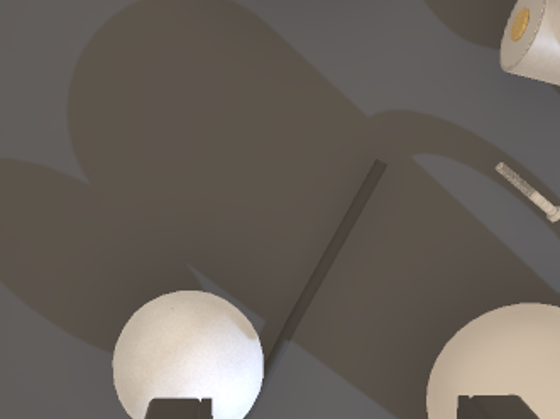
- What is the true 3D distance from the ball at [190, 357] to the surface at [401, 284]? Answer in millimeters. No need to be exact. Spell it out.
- one hundred millimetres
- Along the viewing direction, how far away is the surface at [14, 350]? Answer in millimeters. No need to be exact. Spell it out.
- two hundred seventy-three millimetres
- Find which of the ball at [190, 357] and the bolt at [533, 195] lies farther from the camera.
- the bolt
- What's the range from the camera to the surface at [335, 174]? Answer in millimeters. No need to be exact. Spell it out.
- two hundred seventy millimetres
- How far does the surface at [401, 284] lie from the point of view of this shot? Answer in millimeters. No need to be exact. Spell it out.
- two hundred seventy-nine millimetres
